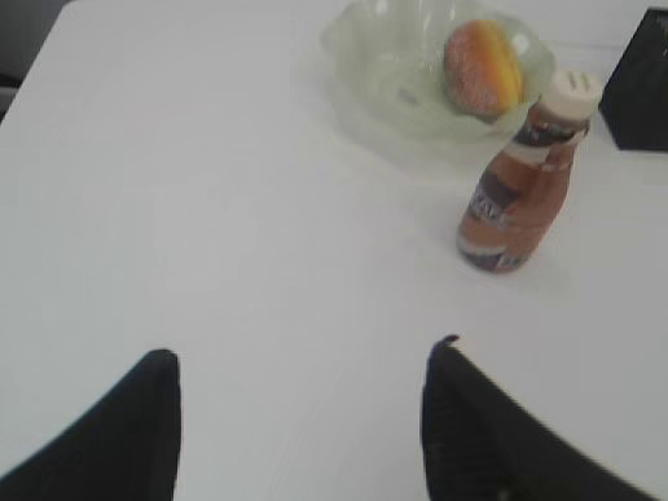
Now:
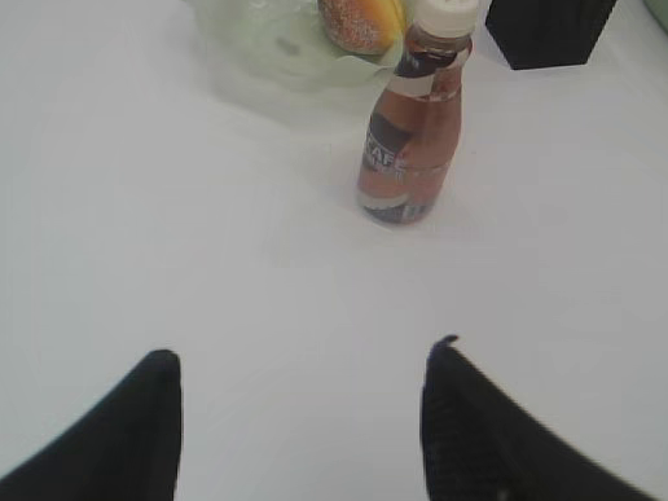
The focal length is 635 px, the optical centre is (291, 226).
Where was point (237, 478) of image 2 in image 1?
[322, 465]
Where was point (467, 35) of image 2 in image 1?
[587, 119]
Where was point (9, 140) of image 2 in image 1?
[161, 144]
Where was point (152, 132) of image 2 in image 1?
[280, 156]
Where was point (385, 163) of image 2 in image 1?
[490, 216]
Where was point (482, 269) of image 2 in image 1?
[563, 327]
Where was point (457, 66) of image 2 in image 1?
[573, 144]
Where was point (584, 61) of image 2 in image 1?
out of view
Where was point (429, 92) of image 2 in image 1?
[542, 162]
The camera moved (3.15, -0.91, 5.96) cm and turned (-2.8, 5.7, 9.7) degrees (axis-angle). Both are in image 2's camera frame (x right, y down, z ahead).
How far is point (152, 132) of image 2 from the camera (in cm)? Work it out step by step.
Match in image 1: (280, 156)
Lens distortion: small
Without the rotation = (280, 156) rotated by (2.8, -5.7, -9.7) degrees = (202, 132)
Shift in x = 202 - 152 = 50 px
Pixels from centre = 202 - 291 = -89 px
Depth = (focal length * move right - pixels from centre * move ahead) / shift = (635 * 3.15 - (-89) * 5.96) / 50 = (2000.25 - (-530.44)) / 50 = 2530.69 / 50 = 50.6 cm
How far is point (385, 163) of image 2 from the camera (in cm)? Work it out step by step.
Match in image 1: (490, 216)
Lens distortion: small
Without the rotation = (490, 216) rotated by (2.8, -5.7, -9.7) degrees = (416, 158)
Shift in x = 416 - 385 = 31 px
Pixels from centre = 416 - 291 = 125 px
Depth = (focal length * move right - pixels from centre * move ahead) / shift = (635 * 3.15 - 125 * 5.96) / 31 = (2000.25 - 745) / 31 = 1255.25 / 31 = 40.5 cm
